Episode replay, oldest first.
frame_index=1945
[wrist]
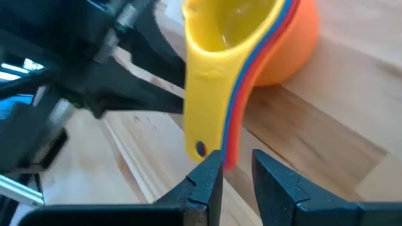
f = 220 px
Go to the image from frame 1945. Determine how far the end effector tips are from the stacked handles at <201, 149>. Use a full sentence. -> Measured from the fingertips, the stacked handles at <201, 149> is 3.5cm away.
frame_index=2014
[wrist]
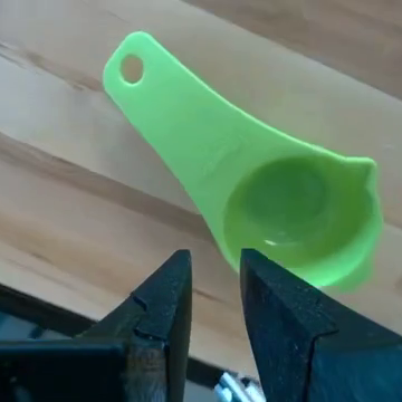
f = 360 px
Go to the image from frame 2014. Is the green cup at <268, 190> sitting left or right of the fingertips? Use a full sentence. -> To bring the tool in line with the green cup at <268, 190>, nudge it right.
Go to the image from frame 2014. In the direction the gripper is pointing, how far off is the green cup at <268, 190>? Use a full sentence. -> The green cup at <268, 190> lies ahead of the gripper tips, along the gripper axis, by 4.8cm.
